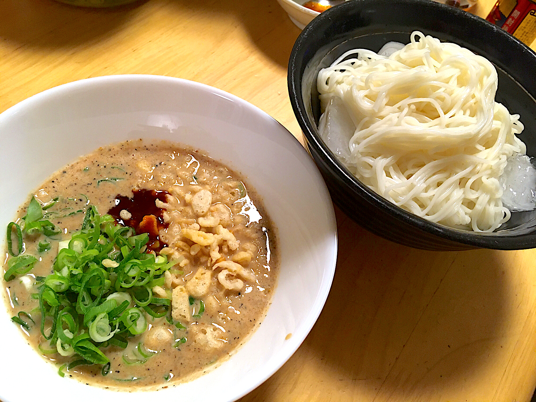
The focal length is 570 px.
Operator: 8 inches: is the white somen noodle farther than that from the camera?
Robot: Yes.
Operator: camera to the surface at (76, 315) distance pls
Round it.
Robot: Roughly 10 inches.
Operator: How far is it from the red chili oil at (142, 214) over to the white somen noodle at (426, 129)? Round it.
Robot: Roughly 6 inches.
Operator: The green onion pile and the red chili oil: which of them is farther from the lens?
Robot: The red chili oil.
